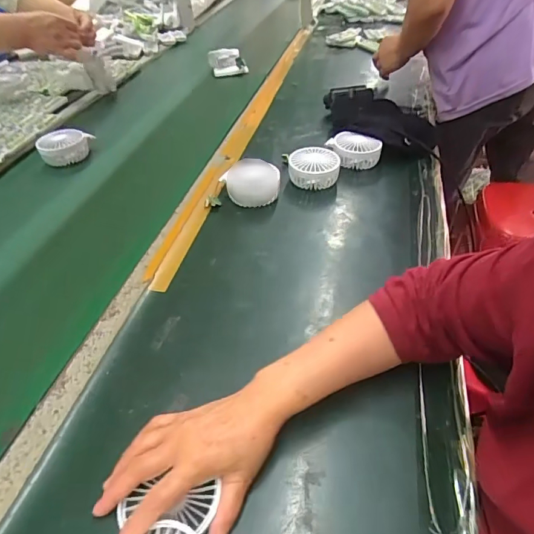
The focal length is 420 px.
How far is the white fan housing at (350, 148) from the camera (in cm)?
79.0
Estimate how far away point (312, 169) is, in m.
0.727
